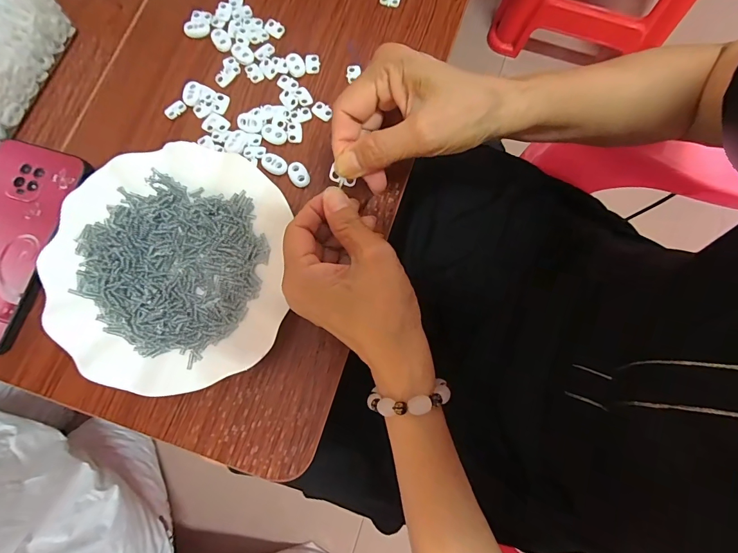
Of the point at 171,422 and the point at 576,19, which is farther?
the point at 576,19

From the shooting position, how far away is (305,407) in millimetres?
284

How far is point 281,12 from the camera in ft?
1.154

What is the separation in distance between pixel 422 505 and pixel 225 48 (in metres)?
0.399

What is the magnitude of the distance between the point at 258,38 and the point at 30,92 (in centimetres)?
19.9

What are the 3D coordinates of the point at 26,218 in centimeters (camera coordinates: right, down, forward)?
(-27.2, -4.6, 29.6)

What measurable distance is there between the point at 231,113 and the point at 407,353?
10.20 inches

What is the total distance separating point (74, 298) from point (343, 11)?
337 millimetres

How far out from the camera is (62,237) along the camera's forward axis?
282 mm

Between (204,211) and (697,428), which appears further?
(697,428)

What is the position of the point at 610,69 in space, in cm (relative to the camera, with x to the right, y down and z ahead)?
(17.7, -15.2, 27.4)

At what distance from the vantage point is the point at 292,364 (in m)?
0.283

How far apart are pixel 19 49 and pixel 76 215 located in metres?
0.154

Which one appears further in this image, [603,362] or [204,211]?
[603,362]

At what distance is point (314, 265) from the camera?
22.5 cm

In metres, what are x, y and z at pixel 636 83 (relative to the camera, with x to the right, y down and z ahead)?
(0.196, -0.141, 0.274)

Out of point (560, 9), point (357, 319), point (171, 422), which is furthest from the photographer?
point (560, 9)

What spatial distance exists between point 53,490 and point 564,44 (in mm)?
1323

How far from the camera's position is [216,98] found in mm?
328

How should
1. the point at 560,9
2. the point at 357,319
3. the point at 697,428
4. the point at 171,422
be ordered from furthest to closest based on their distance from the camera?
the point at 560,9 > the point at 697,428 > the point at 171,422 > the point at 357,319

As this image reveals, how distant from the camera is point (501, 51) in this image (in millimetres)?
948

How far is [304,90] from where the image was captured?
33.1 cm

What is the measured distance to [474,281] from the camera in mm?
432
